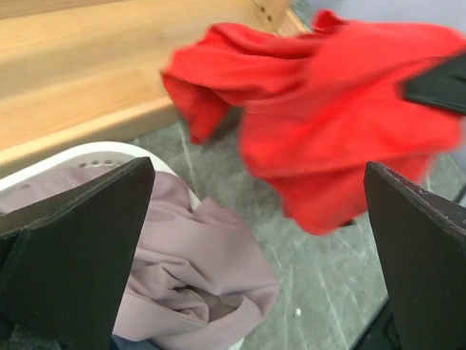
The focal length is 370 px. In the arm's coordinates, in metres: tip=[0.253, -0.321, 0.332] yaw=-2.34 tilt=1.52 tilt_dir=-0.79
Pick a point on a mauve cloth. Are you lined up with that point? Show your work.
Mauve cloth: pixel (203, 284)
Where the gripper would land if lowered vertically: (178, 268)
Offset right in the image ≈ 0.022 m
Offset up in the image ≈ -0.007 m
Image right, in the arm's axes = (cos(yaw), sin(yaw)) = (cos(-2.34), sin(-2.34)) = (-0.696, -0.718)
Image up, in the arm's axes = (-sin(yaw), cos(yaw)) = (0.718, -0.696)
Move = offset right × image right + offset up × image up = 0.022 × (-0.696, -0.718) + (-0.007) × (0.718, -0.696) = (-0.020, -0.011) m
New position = tip + move = (0.253, -0.321) + (-0.020, -0.011) = (0.233, -0.332) m
Length of the move = √((-0.020)² + (-0.011)²) = 0.023 m
Lined up (within 0.02 m)? 0.023 ≥ 0.02, so no
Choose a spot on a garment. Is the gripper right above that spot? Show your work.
Garment: pixel (318, 93)
Where the gripper would land if lowered vertically: (178, 268)
Offset right in the image ≈ 0.063 m
Offset up in the image ≈ 0.104 m
Image right, in the arm's axes = (cos(yaw), sin(yaw)) = (cos(-2.34), sin(-2.34)) = (-0.696, -0.718)
Image up, in the arm's axes = (-sin(yaw), cos(yaw)) = (0.718, -0.696)
Move = offset right × image right + offset up × image up = 0.063 × (-0.696, -0.718) + 0.104 × (0.718, -0.696) = (0.031, -0.118) m
New position = tip + move = (0.253, -0.321) + (0.031, -0.118) = (0.284, -0.439) m
Length of the move = √(0.031² + (-0.118)²) = 0.122 m
Lined up (within 0.02 m)? 0.122 ≥ 0.02, so no
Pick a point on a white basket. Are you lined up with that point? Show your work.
White basket: pixel (104, 153)
Where the gripper would land if lowered vertically: (178, 268)
Offset right in the image ≈ -0.078 m
Offset up in the image ≈ 0.115 m
Image right, in the arm's axes = (cos(yaw), sin(yaw)) = (cos(-2.34), sin(-2.34)) = (-0.696, -0.718)
Image up, in the arm's axes = (-sin(yaw), cos(yaw)) = (0.718, -0.696)
Move = offset right × image right + offset up × image up = -0.078 × (-0.696, -0.718) + 0.115 × (0.718, -0.696) = (0.137, -0.024) m
New position = tip + move = (0.253, -0.321) + (0.137, -0.024) = (0.390, -0.345) m
Length of the move = √(0.137² + (-0.024)²) = 0.139 m
Lined up (within 0.02 m)? 0.139 ≥ 0.02, so no
